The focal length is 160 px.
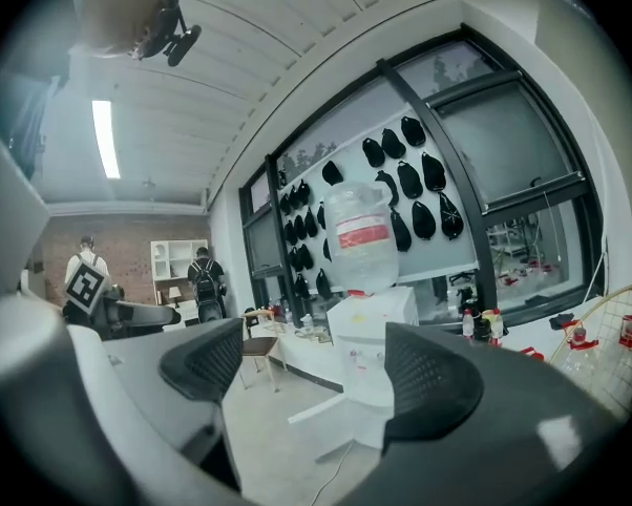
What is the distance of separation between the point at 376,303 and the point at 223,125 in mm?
2488

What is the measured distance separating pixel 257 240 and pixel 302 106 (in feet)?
5.975

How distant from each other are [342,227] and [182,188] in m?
3.477

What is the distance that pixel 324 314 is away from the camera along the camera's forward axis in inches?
64.78

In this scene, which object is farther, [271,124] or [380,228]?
[271,124]

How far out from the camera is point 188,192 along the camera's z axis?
8.657ft

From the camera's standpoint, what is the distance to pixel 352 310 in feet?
1.838

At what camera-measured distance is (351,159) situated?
124.8 centimetres

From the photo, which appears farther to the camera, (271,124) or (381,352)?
(271,124)

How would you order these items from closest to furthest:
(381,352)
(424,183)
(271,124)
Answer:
(381,352) < (424,183) < (271,124)

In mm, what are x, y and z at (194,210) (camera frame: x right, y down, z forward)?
(-2501, -864, 2751)

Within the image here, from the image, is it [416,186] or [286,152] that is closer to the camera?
[416,186]

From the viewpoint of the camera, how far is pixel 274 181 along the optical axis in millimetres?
1918

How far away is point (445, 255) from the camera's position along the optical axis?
87.5 centimetres

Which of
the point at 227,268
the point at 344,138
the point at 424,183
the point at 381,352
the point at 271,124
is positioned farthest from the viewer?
the point at 227,268

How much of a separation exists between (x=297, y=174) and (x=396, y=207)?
1190mm

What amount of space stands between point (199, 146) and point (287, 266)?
6.988ft

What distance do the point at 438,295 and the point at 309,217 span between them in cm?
130.9

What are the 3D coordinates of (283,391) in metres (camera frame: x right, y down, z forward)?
(-0.276, 1.239, 1.167)

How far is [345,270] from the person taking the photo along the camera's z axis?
0.620m

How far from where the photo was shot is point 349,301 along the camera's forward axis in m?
0.628

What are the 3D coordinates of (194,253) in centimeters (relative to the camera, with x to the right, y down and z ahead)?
(-234.5, 2.7, 264.7)

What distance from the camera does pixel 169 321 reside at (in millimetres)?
171
